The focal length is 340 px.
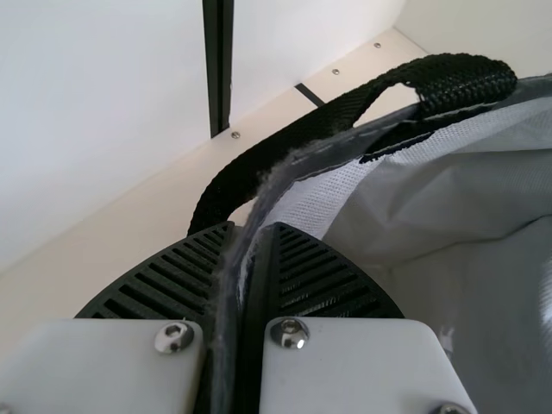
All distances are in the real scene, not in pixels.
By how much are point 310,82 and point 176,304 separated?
0.613m

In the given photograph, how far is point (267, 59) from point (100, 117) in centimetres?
25.4

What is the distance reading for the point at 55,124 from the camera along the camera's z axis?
0.325 metres

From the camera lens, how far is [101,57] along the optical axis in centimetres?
30.7

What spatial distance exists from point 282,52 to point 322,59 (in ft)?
0.460

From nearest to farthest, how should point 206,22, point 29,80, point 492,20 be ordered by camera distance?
1. point 29,80
2. point 206,22
3. point 492,20

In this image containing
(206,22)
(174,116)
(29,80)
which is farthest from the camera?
(174,116)

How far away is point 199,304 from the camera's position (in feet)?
0.276

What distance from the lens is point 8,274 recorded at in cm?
42.0

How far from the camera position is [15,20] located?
24.1cm

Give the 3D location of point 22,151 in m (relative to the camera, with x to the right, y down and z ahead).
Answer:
(-0.244, -0.049, 0.321)

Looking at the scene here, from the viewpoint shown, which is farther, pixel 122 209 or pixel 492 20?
pixel 492 20

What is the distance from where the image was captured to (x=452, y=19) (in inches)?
25.87

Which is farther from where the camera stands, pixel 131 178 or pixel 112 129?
pixel 131 178

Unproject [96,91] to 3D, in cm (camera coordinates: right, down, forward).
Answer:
(-17.8, -10.9, 33.0)

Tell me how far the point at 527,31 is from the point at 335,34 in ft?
1.091

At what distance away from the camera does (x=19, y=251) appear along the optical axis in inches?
16.49

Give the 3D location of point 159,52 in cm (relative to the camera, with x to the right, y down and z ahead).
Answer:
(-12.2, -15.6, 34.8)

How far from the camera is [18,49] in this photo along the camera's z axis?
255mm

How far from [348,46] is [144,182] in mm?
468

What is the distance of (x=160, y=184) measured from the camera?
502 mm

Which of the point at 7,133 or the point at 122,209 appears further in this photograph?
the point at 122,209

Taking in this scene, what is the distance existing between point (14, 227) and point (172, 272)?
39.9 cm
